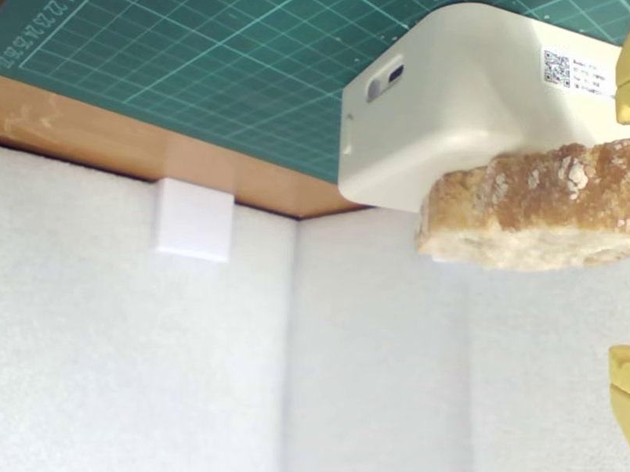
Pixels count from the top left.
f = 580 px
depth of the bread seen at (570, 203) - 207 millimetres
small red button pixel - Not in view
